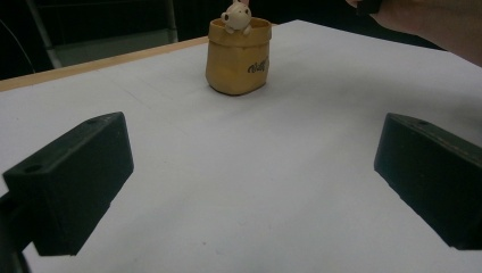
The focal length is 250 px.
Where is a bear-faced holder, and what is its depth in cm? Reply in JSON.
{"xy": [238, 49], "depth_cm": 27.6}
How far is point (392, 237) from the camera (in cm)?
15.9
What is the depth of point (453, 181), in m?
0.064
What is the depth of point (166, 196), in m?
0.180
